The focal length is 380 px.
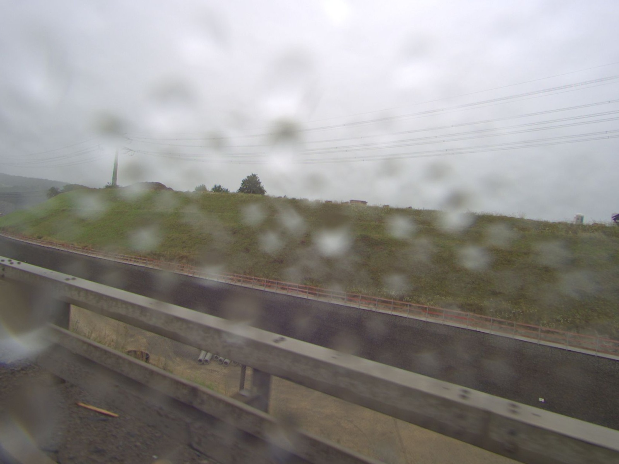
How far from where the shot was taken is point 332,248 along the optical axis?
54.5m

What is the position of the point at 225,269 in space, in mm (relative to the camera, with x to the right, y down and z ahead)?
(-12515, 5359, 56019)

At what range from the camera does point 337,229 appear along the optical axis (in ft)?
193

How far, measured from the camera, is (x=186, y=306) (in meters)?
54.2

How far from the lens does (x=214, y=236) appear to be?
6756 cm

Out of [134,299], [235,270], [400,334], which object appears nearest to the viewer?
[400,334]

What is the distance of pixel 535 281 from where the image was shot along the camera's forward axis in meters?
40.1

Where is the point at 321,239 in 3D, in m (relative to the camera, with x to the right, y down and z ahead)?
(1.78, 1.06, 57.20)

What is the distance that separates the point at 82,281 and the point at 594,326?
78.7 m

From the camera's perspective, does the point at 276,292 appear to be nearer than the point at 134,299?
Yes

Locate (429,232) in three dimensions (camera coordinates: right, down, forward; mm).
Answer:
(16084, 114, 52212)

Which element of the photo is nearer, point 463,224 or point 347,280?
point 347,280

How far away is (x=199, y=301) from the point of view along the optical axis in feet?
174

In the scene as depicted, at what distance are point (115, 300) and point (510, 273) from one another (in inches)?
2297

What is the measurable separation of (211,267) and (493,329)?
132ft

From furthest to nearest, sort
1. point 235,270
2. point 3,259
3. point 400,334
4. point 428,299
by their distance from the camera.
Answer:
point 235,270
point 428,299
point 400,334
point 3,259

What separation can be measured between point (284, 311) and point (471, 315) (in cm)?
2025

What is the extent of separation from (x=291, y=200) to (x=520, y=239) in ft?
140

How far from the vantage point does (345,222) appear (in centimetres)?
6026

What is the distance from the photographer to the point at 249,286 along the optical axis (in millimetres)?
48599

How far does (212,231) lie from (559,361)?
5466cm

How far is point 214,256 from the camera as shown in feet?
199

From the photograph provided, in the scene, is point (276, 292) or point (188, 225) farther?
point (188, 225)
